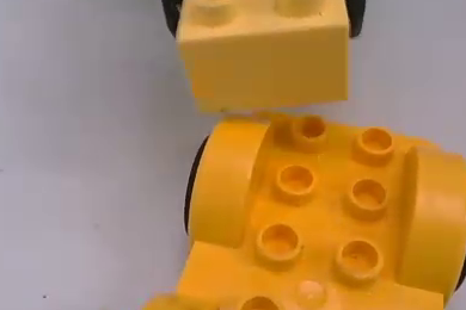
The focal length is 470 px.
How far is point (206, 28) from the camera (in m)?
0.09
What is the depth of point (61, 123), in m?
0.14
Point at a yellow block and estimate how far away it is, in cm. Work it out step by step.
Position in the image: (262, 37)
Endpoints: (177, 31), (347, 13)
Size in the image = sqrt((347 - 177)^2 + (31 - 13)^2) = 171 px
Actual size ≈ 3.2 cm
Distance = focal length * actual size / size in the image = 470 * 3.2 / 171 = 8.8 cm
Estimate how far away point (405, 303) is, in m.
0.09
